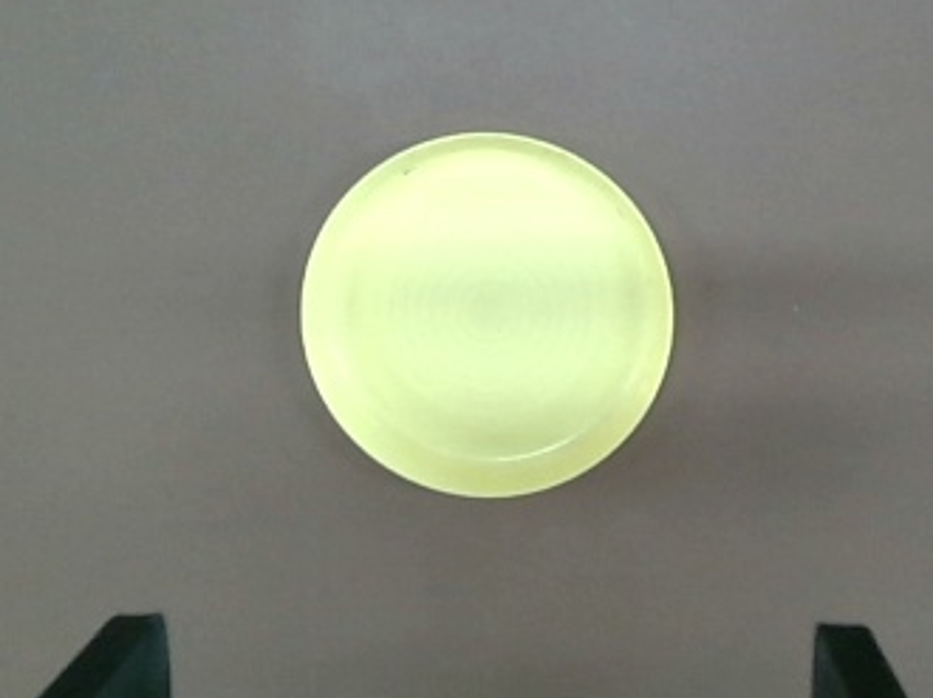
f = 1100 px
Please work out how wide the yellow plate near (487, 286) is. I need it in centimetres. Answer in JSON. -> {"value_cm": 18}
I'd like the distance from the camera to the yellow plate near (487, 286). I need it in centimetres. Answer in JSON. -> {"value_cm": 56}
